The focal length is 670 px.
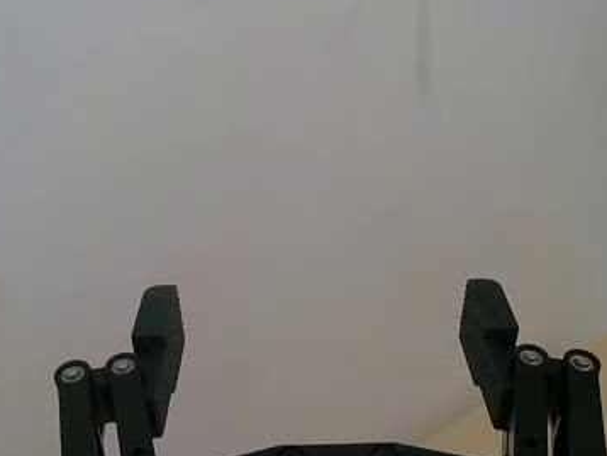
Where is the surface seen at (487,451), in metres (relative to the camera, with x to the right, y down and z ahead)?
(0.135, 0.164, 0.489)

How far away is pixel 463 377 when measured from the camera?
534 millimetres

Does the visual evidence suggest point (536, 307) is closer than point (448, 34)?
No

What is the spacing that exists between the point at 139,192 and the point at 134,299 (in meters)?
0.057

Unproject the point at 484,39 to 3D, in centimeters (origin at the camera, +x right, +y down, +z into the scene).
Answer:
(13.0, -13.6, 47.9)

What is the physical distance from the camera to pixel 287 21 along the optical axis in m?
0.379

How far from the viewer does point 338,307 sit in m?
0.446

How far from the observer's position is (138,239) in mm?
353

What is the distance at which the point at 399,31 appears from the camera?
42.9 centimetres

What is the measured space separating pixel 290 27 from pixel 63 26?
0.423ft

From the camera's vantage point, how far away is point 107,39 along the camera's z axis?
0.323 metres

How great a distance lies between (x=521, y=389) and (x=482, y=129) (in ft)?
1.229

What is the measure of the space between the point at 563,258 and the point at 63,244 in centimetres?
43.2

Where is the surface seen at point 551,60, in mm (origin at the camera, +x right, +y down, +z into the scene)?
(198, -134, 530)

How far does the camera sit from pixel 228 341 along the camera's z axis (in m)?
0.397

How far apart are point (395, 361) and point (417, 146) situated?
6.13 inches

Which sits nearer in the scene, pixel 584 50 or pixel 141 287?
pixel 141 287

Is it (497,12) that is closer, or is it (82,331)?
(82,331)

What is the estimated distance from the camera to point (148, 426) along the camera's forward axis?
0.144m

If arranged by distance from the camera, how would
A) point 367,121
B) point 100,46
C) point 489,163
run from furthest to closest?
point 489,163 > point 367,121 > point 100,46

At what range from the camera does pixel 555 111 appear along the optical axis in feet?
1.787

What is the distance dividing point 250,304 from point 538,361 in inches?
10.46

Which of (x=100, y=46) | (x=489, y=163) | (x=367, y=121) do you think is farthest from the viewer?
(x=489, y=163)
